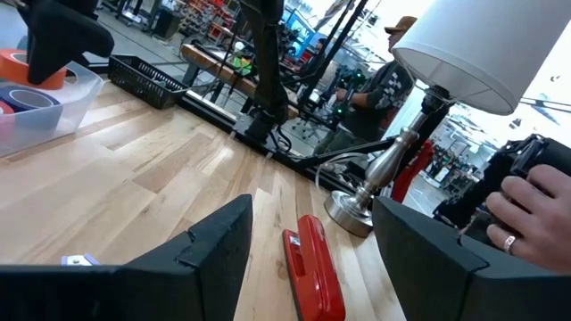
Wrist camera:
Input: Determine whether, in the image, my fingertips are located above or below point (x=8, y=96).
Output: below
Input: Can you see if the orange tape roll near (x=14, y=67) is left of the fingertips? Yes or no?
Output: yes
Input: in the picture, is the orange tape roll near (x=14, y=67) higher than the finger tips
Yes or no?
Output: yes
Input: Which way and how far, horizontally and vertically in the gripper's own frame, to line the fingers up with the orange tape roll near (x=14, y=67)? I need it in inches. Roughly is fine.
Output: 13 in to the left; 2 in up
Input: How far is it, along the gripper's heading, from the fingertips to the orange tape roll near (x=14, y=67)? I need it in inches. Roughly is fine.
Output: approximately 10 in
